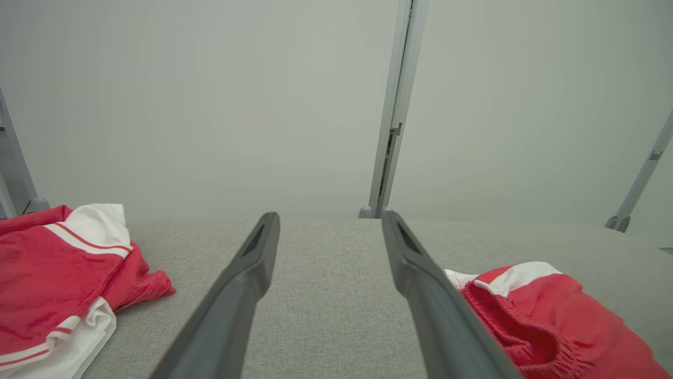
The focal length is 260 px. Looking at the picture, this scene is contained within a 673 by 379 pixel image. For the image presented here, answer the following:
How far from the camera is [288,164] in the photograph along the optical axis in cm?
74.3

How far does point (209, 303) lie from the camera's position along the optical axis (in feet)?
0.21

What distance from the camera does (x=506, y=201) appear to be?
89.0 cm

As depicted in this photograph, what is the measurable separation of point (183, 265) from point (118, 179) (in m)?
0.58

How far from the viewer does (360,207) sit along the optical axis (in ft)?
2.73

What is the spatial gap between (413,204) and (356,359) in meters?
0.69

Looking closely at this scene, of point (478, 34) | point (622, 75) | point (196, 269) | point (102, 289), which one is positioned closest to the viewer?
point (102, 289)

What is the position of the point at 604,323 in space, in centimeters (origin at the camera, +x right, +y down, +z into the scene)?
(22.7, 10.4, 20.7)

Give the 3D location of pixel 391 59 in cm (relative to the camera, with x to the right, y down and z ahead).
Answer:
(14.2, -37.2, 67.1)

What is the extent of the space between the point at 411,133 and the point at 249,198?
517 millimetres

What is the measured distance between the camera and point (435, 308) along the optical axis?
0.07 metres

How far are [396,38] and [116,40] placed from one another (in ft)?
2.20

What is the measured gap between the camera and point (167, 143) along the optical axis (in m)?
0.68

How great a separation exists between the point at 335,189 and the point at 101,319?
62.7cm

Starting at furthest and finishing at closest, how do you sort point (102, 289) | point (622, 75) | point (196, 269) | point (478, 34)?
point (622, 75) → point (478, 34) → point (196, 269) → point (102, 289)

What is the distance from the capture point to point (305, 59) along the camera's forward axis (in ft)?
2.11

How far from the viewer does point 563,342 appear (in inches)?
6.98

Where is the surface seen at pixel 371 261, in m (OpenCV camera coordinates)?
(0.045, 0.080, 0.343)

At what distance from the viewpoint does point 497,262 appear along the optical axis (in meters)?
0.37

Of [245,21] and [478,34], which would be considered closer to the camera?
[245,21]

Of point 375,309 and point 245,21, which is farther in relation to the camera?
point 245,21

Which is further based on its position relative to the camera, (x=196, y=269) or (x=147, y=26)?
(x=147, y=26)

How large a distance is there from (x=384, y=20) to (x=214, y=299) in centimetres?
75.7
